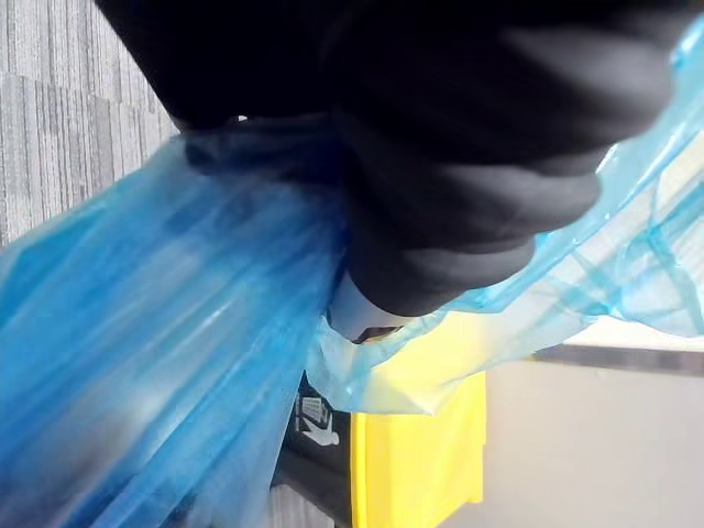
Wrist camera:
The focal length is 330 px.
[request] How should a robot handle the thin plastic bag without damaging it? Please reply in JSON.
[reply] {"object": "thin plastic bag", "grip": "gather several layers together and hold them gently but firmly", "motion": "lift slowly and smoothly", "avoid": "sharp edges and sudden pulls that could tear it"}
[request] Need depth of the bag seen at <164, 363> from the camera. (Unit: mm) Roughly is fine. Answer in a sentence.
[reply] The bag seen at <164, 363> has a depth from the camera of 101 mm.
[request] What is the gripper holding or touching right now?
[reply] The dark gripper is holding a translucent blue plastic bag.
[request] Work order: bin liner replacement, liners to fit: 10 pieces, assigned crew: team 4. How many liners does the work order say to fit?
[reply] The work order says to fit 10 pieces.
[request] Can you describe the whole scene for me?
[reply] A dark gripper in the upper part of the view is gathering a translucent blue plastic bag. Behind it is a yellow and black container marked with a white symbol of a figure dropping something into a bin. Grey streaked flooring shows on the left, and a plain pale surface is at the lower right.
